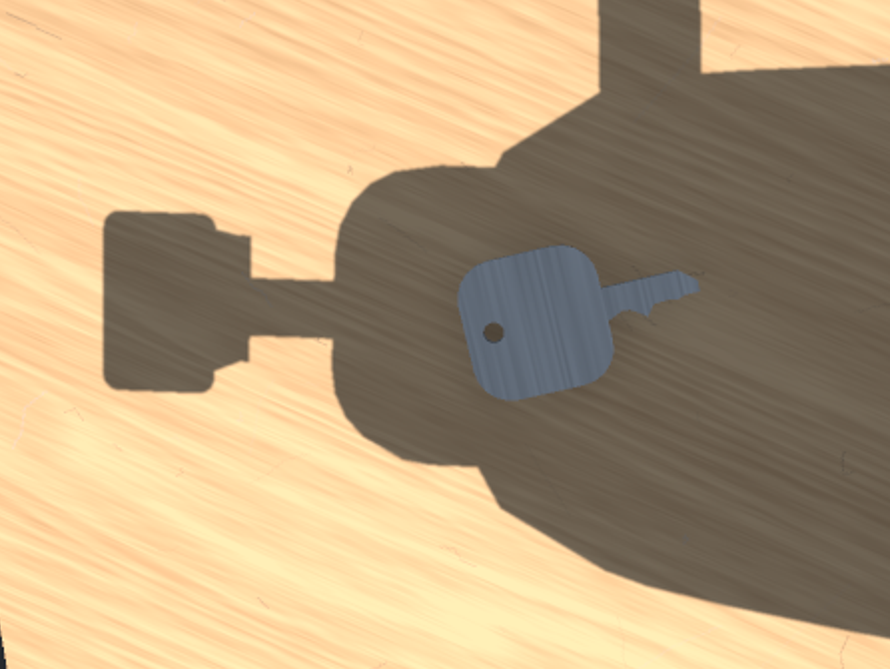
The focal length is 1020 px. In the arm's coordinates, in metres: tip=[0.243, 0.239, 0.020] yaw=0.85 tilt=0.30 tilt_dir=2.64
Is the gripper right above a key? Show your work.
Key: at (549, 318)
Spot straight below the gripper: (491, 439)
Offset right in the image ≈ 0.011 m
Offset up in the image ≈ 0.024 m
Image right, in the arm's axes = (cos(yaw), sin(yaw)) = (cos(0.85), sin(0.85)) = (0.660, 0.751)
Image up, in the arm's axes = (-sin(yaw), cos(yaw)) = (-0.751, 0.660)
Move = offset right × image right + offset up × image up = 0.011 × (0.660, 0.751) + 0.024 × (-0.751, 0.660) = (-0.011, 0.024) m
Target = tip + move = (0.243, 0.239) + (-0.011, 0.024) = (0.232, 0.263) m
Distance to move = √((-0.011)² + 0.024²) = 0.026 m
Lined up (within 0.02 m)? 0.026 ≥ 0.02, so no
